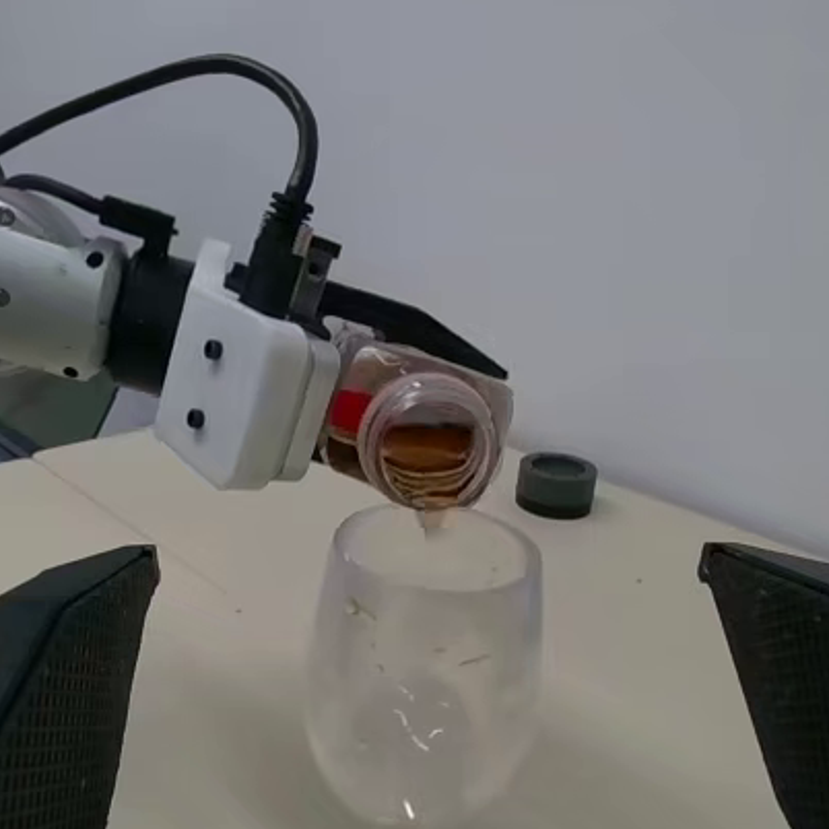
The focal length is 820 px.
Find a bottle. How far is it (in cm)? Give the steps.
Pixel: (444, 413)
Endpoints: (332, 397), (498, 461)
Size in pixels = sqrt((498 - 332)^2 + (461 - 397)^2) = 178 px
True size ≈ 5.2 cm
Distance = focal length * true size / size in pixels = 820 * 5.2 / 178 = 24.0 cm
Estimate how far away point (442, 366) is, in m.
0.235
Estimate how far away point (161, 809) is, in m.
0.363
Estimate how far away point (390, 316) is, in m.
0.261
